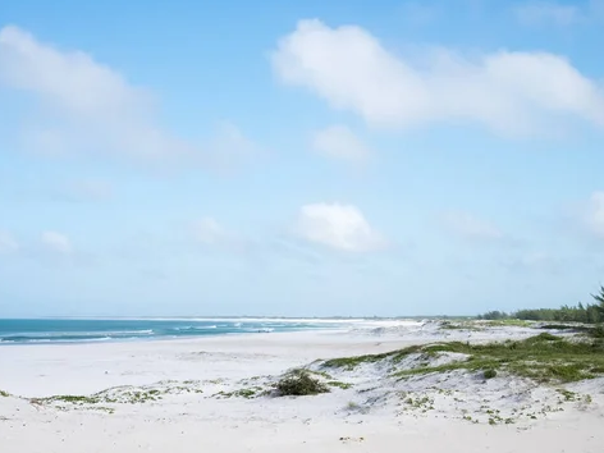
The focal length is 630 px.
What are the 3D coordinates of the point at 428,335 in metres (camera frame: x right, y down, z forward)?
(13.08, 11.39, 65.34)

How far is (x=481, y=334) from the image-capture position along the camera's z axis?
56.5m

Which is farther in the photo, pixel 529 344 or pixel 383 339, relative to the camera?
pixel 383 339

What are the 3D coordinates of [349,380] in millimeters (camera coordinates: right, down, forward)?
(2028, 6536, 26502)

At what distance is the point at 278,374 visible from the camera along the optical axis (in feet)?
98.0

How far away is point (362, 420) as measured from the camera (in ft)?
54.4

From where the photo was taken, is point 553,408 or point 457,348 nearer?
point 553,408

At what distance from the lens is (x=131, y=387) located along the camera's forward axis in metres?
25.8

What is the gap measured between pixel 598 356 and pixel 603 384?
646 centimetres

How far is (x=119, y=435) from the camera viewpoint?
1480 centimetres

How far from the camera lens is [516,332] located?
58.0 meters

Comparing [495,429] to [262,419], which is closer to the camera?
[495,429]

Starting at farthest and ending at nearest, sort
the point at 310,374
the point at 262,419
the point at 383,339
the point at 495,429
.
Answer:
the point at 383,339
the point at 310,374
the point at 262,419
the point at 495,429

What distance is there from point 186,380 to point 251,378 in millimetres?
3371

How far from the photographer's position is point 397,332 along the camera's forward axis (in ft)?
252

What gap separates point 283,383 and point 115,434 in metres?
8.26

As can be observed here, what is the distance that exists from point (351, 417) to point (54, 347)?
52.1 m

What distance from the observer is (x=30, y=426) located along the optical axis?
15.1 m

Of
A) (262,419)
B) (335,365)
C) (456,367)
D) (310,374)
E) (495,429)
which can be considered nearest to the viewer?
(495,429)

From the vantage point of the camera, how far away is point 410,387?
20.5 m

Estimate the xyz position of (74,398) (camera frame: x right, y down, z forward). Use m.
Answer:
(-8.29, 6.29, 22.59)

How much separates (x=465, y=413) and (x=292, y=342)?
168ft

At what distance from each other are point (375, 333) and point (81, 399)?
5979 cm
